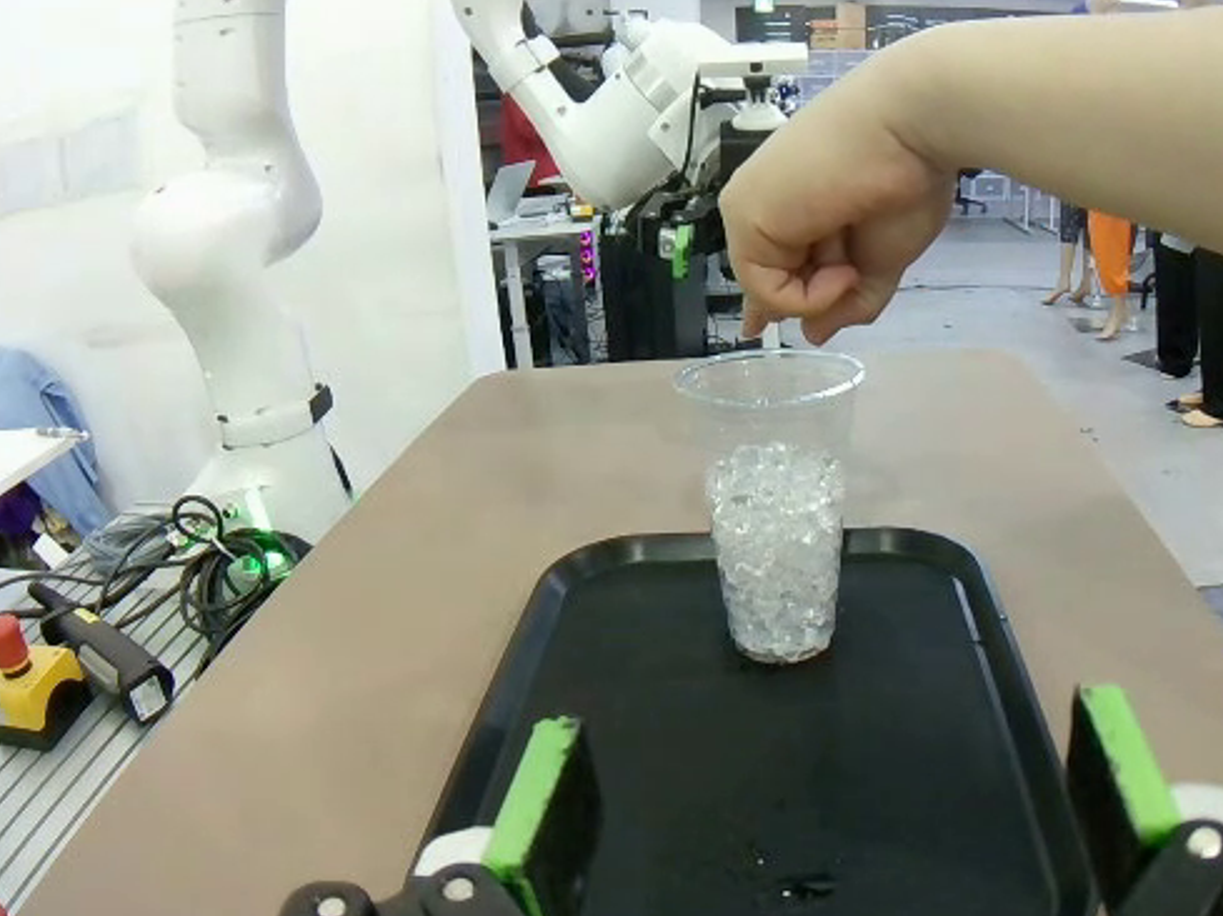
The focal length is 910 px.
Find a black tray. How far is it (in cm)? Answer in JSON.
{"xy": [841, 827], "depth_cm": 33.4}
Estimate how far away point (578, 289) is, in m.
3.503
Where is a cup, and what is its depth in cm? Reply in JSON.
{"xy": [774, 409], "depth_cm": 39.7}
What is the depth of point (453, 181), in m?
1.790
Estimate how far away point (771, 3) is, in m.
4.921
